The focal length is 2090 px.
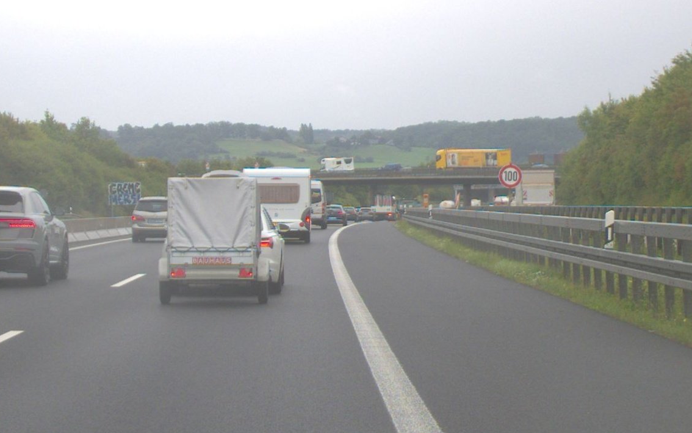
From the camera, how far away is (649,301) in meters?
29.8

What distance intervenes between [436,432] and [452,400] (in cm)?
211

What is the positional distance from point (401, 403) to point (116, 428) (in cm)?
247

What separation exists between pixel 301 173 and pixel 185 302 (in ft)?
133

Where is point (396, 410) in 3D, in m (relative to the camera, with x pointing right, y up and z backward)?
(0.36, -1.37, -14.86)

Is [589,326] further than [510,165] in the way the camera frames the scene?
No

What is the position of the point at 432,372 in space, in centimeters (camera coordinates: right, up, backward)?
(74, -134, -1806)

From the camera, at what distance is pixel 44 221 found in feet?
114

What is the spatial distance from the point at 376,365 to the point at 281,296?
10413 mm

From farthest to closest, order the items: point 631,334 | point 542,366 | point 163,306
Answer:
1. point 163,306
2. point 631,334
3. point 542,366

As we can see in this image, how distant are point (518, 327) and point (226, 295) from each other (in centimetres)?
550

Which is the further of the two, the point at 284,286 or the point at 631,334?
the point at 284,286

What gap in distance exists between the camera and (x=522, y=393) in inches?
631

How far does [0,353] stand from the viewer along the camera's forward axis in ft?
65.2

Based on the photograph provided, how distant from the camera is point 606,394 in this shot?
16306 mm

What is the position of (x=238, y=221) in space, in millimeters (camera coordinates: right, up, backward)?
(-1467, -66, -28592)

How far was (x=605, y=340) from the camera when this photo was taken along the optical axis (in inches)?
874

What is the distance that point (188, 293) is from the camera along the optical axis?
29.5 meters

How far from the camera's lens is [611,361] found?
63.9 feet

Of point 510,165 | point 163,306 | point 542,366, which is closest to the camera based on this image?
point 542,366

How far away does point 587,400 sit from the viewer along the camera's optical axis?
1588 cm

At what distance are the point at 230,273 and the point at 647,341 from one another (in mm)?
8073
